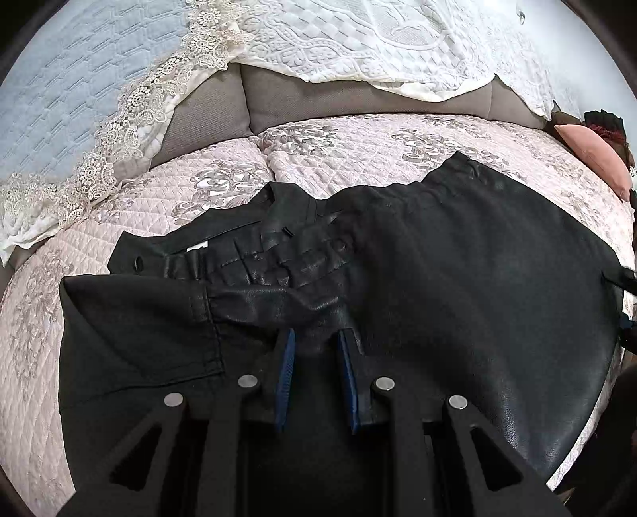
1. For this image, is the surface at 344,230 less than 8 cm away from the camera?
No.
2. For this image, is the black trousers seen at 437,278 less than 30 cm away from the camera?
Yes.
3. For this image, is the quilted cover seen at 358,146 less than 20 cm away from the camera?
No.
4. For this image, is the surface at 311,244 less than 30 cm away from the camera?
Yes.
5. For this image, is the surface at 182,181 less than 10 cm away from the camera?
No.
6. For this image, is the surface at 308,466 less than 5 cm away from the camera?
No.
